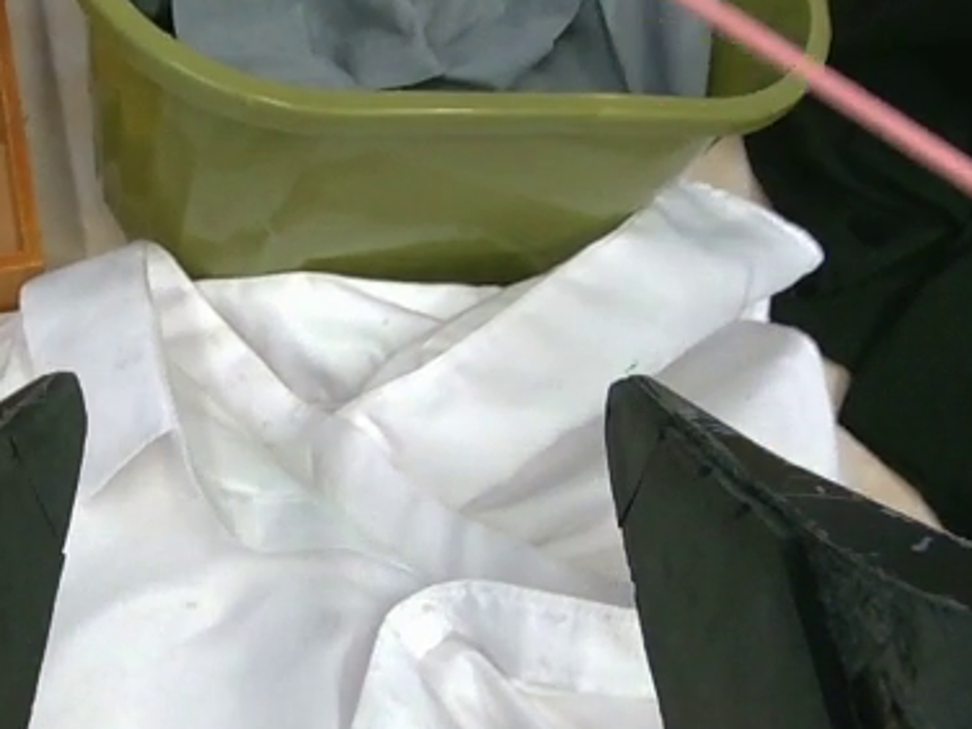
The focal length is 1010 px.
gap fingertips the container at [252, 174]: 192 millimetres.
